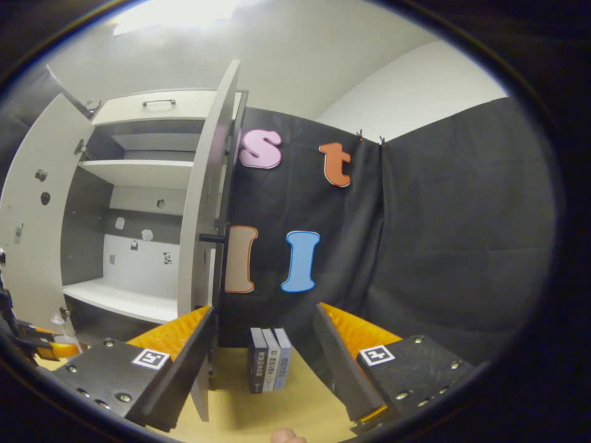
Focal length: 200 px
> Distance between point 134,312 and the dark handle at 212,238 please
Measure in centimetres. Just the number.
42.4
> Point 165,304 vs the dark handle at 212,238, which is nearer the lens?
dark handle at 212,238
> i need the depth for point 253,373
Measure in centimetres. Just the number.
39.0
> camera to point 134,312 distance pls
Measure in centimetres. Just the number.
33.7
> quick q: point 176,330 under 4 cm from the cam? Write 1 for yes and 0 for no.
0
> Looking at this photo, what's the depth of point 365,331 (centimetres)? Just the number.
9.9
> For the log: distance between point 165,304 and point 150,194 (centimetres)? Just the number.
47.5
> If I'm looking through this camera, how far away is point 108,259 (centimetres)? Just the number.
50.2
